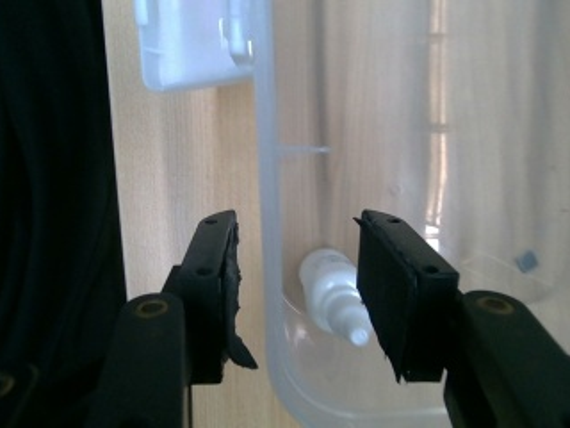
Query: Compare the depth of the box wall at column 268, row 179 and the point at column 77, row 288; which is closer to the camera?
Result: box wall at column 268, row 179
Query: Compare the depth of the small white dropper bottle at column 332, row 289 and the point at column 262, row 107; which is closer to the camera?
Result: small white dropper bottle at column 332, row 289
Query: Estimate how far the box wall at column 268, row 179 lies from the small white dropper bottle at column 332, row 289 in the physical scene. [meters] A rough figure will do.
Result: 0.08
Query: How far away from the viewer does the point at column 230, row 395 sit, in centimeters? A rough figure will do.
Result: 24
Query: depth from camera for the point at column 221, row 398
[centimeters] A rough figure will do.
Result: 24
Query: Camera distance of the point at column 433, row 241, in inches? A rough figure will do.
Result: 9
